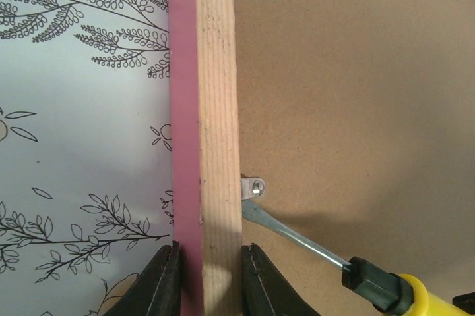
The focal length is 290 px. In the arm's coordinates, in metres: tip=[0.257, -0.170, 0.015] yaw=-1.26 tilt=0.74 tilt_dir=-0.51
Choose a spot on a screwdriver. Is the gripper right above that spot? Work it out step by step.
Screwdriver: at (398, 295)
Spot straight below the gripper: (210, 260)
Offset right in the image ≈ 0.055 m
Offset up in the image ≈ -0.013 m
Image right, in the arm's axes = (cos(yaw), sin(yaw)) = (cos(-1.26), sin(-1.26)) = (0.306, -0.952)
Image up, in the arm's axes = (-sin(yaw), cos(yaw)) = (0.952, 0.306)
Move = offset right * image right + offset up * image up = 0.055 * (0.306, -0.952) + (-0.013) * (0.952, 0.306) = (0.004, -0.056) m
New position = tip + move = (0.257, -0.170) + (0.004, -0.056) = (0.261, -0.226) m
Length of the move = sqrt(0.004^2 + (-0.056)^2) = 0.056 m
Lined up (within 0.02 m)? 0.056 >= 0.02, so no
